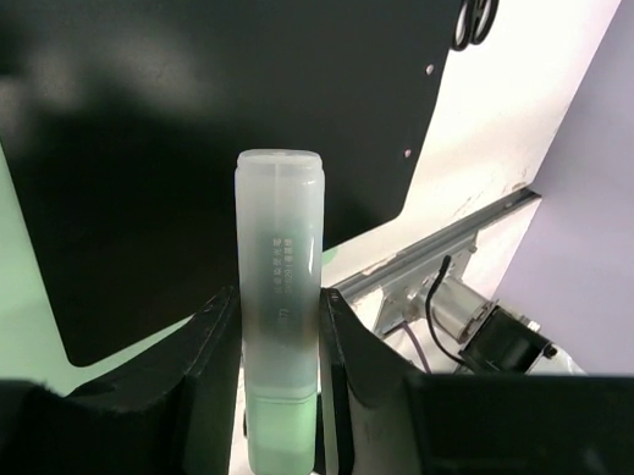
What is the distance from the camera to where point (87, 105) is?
20.7 centimetres

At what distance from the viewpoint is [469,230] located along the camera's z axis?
2.091ft

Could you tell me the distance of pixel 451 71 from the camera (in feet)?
1.33

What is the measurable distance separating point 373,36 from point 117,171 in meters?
0.18

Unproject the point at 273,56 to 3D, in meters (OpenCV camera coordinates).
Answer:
(-0.024, -0.100, 0.263)

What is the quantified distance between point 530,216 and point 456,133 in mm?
388

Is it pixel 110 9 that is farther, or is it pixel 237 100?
pixel 237 100

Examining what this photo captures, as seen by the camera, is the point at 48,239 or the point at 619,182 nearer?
the point at 48,239

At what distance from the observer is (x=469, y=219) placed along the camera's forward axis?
642 millimetres

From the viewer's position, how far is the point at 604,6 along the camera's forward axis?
0.56m

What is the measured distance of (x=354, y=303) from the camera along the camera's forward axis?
20.02 inches

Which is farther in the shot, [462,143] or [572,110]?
[572,110]

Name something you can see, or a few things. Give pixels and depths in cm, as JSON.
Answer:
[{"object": "black clipboard", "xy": [147, 100], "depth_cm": 22.5}, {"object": "green highlighter", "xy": [277, 224], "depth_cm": 12.7}]

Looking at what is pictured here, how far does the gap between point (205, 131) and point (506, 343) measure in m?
0.41

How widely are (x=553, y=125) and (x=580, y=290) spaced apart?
0.922 feet

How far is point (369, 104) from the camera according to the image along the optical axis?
343 mm

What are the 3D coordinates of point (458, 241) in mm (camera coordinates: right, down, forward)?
(180, 5, 614)

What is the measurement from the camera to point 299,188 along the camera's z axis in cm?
12.3
